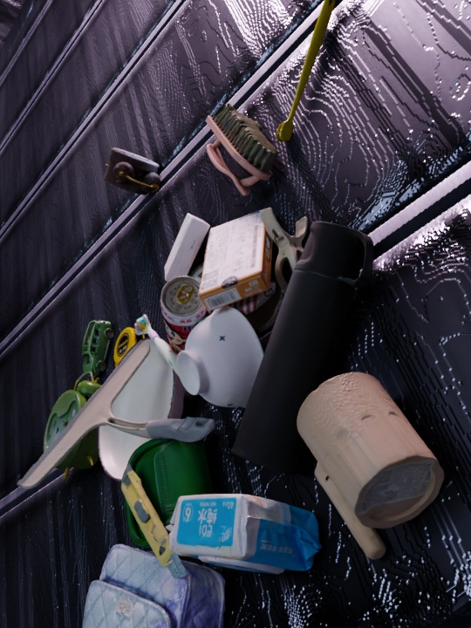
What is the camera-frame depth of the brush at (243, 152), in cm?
101.9
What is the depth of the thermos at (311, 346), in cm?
77.8
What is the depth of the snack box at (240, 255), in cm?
90.6
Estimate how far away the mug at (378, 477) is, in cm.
67.2
